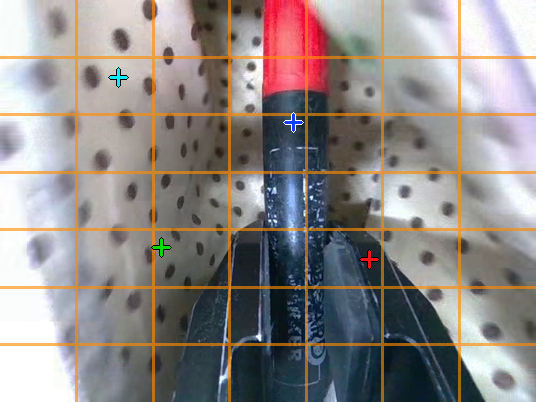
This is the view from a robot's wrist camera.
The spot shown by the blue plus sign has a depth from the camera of 81 mm.
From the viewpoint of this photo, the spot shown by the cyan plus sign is 65 mm away.
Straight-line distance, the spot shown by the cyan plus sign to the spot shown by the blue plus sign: 40 mm.
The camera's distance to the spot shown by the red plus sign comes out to 75 mm.
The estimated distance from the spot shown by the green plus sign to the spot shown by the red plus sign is 51 mm.
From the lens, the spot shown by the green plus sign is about 84 mm away.
